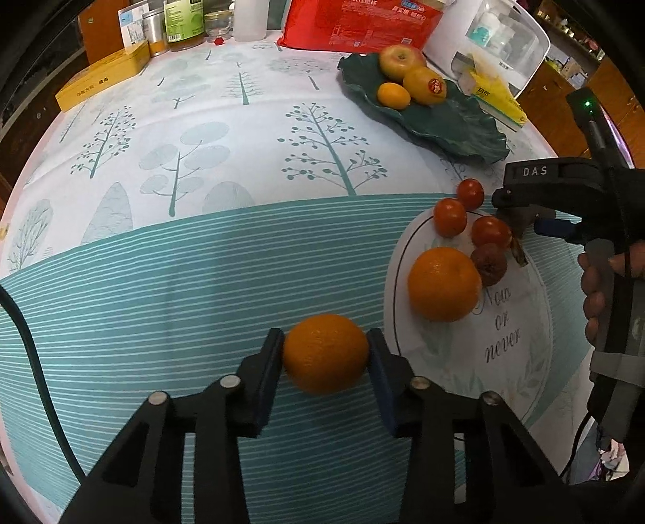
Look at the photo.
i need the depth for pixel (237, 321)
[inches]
5.0 inches
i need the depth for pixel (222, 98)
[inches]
7.8 inches
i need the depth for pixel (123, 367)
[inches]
4.1 inches
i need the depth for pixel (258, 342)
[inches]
5.0 inches
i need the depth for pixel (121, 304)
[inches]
4.6 inches
